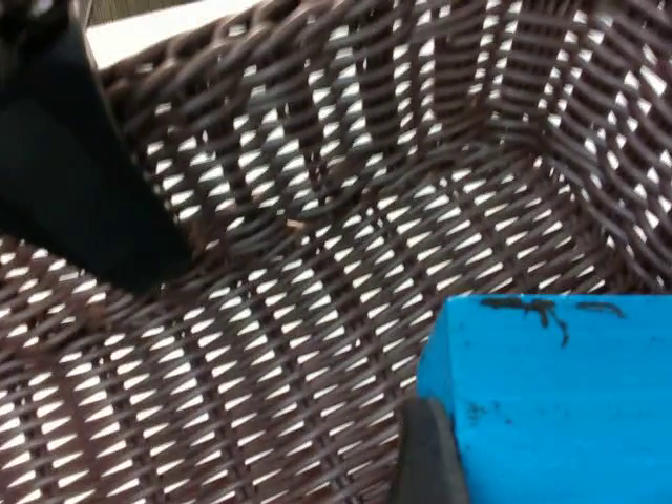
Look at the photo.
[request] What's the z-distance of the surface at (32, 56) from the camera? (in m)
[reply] The estimated depth of the surface at (32, 56) from the camera is 0.127 m.
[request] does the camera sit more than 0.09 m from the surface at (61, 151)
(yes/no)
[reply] yes
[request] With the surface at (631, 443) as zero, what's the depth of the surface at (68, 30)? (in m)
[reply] The range offset of the surface at (68, 30) beyond the surface at (631, 443) is 0.035 m.
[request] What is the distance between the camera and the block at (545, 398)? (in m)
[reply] The depth of the block at (545, 398) is 0.098 m.
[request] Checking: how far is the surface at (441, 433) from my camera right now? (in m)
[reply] From where the picture was taken, the surface at (441, 433) is about 0.099 m away.
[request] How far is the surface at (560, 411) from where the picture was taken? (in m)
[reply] The surface at (560, 411) is at a depth of 0.097 m.
